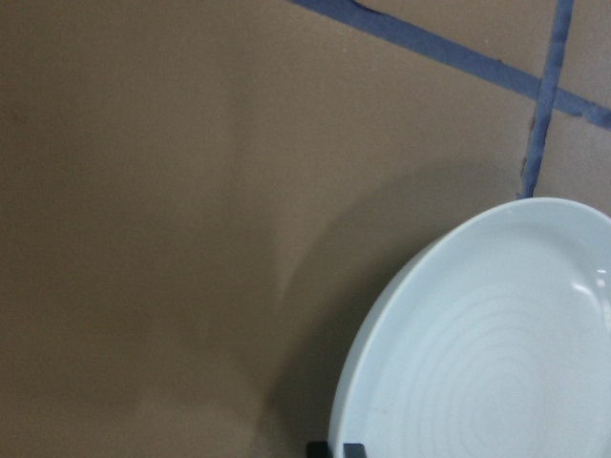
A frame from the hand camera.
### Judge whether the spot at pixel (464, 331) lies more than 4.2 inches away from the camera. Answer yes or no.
Yes

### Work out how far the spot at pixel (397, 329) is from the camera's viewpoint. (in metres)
Around 0.176 metres.

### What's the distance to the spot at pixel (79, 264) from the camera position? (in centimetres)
Roughly 13.8 centimetres from the viewpoint.

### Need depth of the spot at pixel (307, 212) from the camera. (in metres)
It's about 0.164 metres away.

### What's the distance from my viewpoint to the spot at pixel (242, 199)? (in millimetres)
Around 155 millimetres.

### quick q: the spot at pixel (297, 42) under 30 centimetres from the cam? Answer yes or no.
Yes

